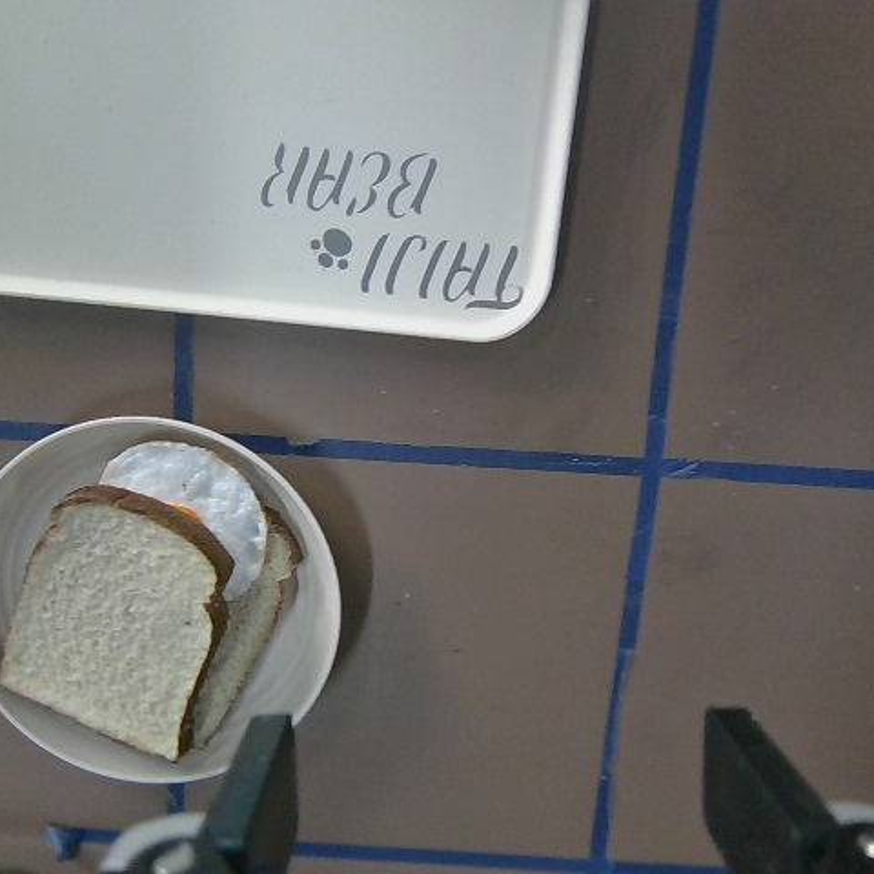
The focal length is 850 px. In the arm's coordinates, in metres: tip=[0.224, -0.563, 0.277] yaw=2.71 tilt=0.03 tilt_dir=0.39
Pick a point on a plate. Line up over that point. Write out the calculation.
Plate: at (6, 523)
Where the gripper would land: (469, 474)
Gap right in the image ≈ -0.239 m
Gap up in the image ≈ -0.019 m
Image right, in the arm's axes = (cos(yaw), sin(yaw)) = (cos(2.71), sin(2.71)) = (-0.908, 0.418)
Image up, in the arm's axes = (-sin(yaw), cos(yaw)) = (-0.418, -0.908)
Move = gap right × image right + gap up × image up = -0.239 × (-0.908, 0.418) + (-0.019) × (-0.418, -0.908) = (0.225, -0.083) m
Target = tip + move = (0.224, -0.563) + (0.225, -0.083) = (0.449, -0.646) m
Distance to move = √(0.225² + (-0.083)²) = 0.240 m
Already lined up (within 0.02 m)? 0.240 ≥ 0.02, so no
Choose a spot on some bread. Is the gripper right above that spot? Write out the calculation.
Bread: at (121, 618)
Where the gripper would land: (469, 474)
Gap right in the image ≈ -0.175 m
Gap up in the image ≈ -0.063 m
Image right, in the arm's axes = (cos(yaw), sin(yaw)) = (cos(2.71), sin(2.71)) = (-0.908, 0.418)
Image up, in the arm's axes = (-sin(yaw), cos(yaw)) = (-0.418, -0.908)
Move = gap right × image right + gap up × image up = -0.175 × (-0.908, 0.418) + (-0.063) × (-0.418, -0.908) = (0.185, -0.016) m
Target = tip + move = (0.224, -0.563) + (0.185, -0.016) = (0.409, -0.579) m
Distance to move = √(0.185² + (-0.016)²) = 0.186 m
Lined up (within 0.02 m)? 0.186 ≥ 0.02, so no
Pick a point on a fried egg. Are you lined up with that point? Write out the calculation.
Fried egg: at (188, 477)
Where the gripper would land: (469, 474)
Gap right in the image ≈ -0.141 m
Gap up in the image ≈ 0.005 m
Image right, in the arm's axes = (cos(yaw), sin(yaw)) = (cos(2.71), sin(2.71)) = (-0.908, 0.418)
Image up, in the arm's axes = (-sin(yaw), cos(yaw)) = (-0.418, -0.908)
Move = gap right × image right + gap up × image up = -0.141 × (-0.908, 0.418) + 0.005 × (-0.418, -0.908) = (0.126, -0.063) m
Target = tip + move = (0.224, -0.563) + (0.126, -0.063) = (0.350, -0.626) m
Distance to move = √(0.126² + (-0.063)²) = 0.141 m
Lined up (within 0.02 m)? 0.141 ≥ 0.02, so no
